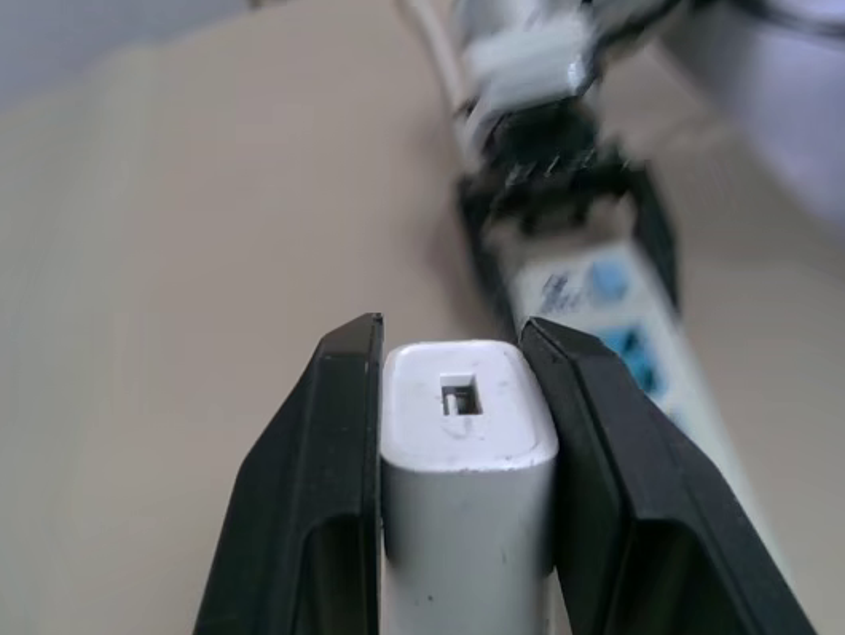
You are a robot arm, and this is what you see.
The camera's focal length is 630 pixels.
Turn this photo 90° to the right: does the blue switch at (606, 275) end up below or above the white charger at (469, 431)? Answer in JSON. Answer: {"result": "below"}
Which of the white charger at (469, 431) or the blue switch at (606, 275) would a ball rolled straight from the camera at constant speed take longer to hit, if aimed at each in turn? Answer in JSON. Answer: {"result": "the blue switch"}
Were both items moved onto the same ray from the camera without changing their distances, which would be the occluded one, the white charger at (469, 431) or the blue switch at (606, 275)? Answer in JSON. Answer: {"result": "the blue switch"}
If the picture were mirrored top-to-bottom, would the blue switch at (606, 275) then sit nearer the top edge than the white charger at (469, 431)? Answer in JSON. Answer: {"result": "no"}
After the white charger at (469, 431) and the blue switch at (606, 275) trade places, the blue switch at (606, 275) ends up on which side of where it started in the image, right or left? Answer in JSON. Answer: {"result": "left"}
